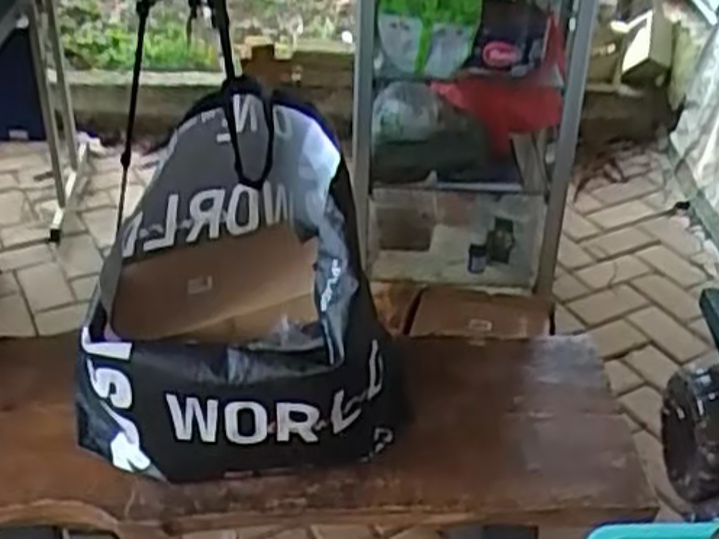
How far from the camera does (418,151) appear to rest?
170.4 cm

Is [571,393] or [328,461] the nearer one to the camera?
[328,461]

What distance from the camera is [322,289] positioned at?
1152mm

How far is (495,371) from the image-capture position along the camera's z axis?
1445 mm

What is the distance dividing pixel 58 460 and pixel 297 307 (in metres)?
0.381

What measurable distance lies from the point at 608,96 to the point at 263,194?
162.7cm

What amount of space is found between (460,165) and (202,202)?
1.614 ft

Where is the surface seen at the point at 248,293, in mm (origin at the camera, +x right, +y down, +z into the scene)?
(-139, 30, 1232)

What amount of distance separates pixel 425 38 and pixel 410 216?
482 millimetres

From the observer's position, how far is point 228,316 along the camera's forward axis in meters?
1.191

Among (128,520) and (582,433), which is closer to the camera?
(128,520)

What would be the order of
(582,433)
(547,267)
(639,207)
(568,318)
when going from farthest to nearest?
(639,207) → (568,318) → (547,267) → (582,433)

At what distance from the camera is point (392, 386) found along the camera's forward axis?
1280 millimetres

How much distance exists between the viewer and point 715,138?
8.174ft

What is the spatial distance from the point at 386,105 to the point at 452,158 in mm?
188

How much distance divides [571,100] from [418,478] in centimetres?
71.3

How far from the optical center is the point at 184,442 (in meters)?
1.197

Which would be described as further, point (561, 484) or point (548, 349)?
point (548, 349)

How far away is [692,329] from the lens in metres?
2.170

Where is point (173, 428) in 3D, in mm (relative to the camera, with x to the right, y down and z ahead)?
(-223, 190, 1174)

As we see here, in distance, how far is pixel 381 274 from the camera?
1.980m

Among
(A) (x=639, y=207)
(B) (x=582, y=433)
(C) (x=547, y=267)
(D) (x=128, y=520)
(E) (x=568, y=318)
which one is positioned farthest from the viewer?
(A) (x=639, y=207)

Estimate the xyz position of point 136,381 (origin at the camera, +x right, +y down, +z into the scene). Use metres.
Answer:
(-0.253, 0.128, 1.118)
